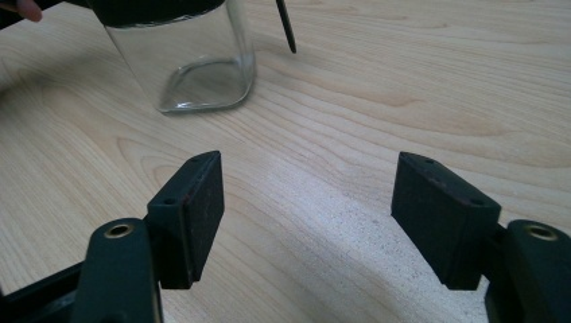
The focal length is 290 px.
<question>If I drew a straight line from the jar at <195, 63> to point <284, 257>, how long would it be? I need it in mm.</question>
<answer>121 mm.</answer>
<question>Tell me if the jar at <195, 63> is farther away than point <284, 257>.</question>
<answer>Yes.</answer>
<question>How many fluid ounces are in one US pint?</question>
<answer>16 fluid ounces</answer>
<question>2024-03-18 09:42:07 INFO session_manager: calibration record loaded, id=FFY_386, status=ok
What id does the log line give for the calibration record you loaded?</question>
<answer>FFY_386</answer>
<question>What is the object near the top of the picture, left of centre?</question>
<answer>It is a clear container, like a glass jar, with a dark top.</answer>
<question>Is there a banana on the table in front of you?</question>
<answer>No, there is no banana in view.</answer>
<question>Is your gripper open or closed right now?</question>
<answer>It is open.</answer>
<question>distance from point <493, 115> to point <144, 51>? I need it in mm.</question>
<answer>200 mm.</answer>
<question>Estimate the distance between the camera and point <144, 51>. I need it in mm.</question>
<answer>162 mm.</answer>
